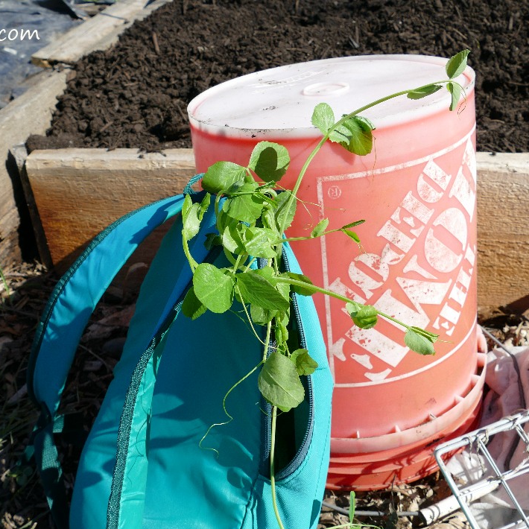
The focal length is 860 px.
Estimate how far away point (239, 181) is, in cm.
61.9
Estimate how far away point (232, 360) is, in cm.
73.4
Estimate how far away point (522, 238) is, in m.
0.963
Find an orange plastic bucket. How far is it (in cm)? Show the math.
Pixel: (391, 233)
Opposite edges: (326, 62), (401, 480)
Size in pixels = √((401 - 326)² + (480 - 62)²) = 425 px
Physical size ≈ 35.9 cm
Depth = focal length · physical size / size in pixels = 860 · 35.9 / 425 = 72.6 cm
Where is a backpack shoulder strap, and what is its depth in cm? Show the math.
Pixel: (70, 331)
Opposite edges: (54, 521), (198, 176)
Size in pixels = √((198 - 54)² + (521 - 176)²) = 374 px
Physical size ≈ 33.8 cm
Depth = focal length · physical size / size in pixels = 860 · 33.8 / 374 = 77.7 cm
